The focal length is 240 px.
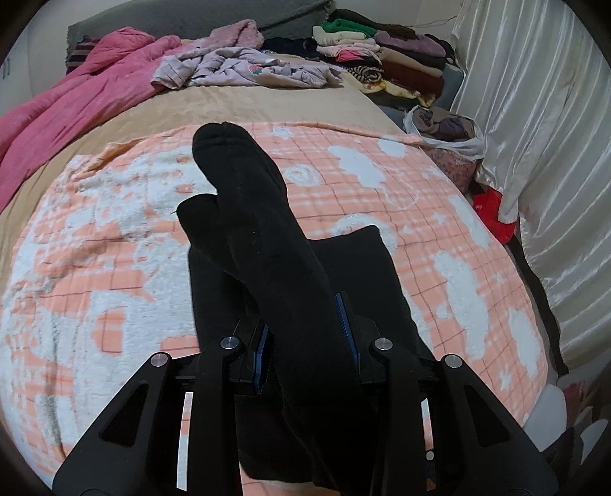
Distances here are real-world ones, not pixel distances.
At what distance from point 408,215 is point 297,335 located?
13.88 inches

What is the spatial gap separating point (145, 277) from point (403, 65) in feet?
5.605

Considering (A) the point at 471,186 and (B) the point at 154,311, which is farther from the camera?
(A) the point at 471,186

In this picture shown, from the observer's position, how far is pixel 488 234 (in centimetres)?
40.2

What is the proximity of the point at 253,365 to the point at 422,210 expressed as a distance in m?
0.410

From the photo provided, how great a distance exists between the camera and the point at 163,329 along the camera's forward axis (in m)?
0.200

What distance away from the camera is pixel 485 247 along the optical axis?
366 mm

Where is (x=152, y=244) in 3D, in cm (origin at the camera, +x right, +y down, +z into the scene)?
(-19.3, 0.1, 25.2)

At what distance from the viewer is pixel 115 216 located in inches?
10.26

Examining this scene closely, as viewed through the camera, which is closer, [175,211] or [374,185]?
[175,211]

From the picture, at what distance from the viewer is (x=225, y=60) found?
66.0cm

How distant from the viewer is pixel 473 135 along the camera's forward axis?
105.4 centimetres

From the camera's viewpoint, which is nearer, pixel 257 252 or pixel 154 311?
pixel 257 252

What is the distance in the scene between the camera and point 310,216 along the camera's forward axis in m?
0.325

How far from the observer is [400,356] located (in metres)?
0.067

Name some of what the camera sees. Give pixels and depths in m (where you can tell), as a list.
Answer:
- tan sheet (248,103): 0.555 m
- orange checked blanket (439,214): 0.393 m
- peach-and-white checked blanket (382,183): 0.413 m
- pink quilt (76,95)
- black socks (264,244): 0.098 m
- shiny white curtain (535,95)

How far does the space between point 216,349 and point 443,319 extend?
28.5 centimetres

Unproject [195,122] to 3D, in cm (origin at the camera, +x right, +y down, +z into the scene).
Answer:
(-25.5, -28.1, 45.3)
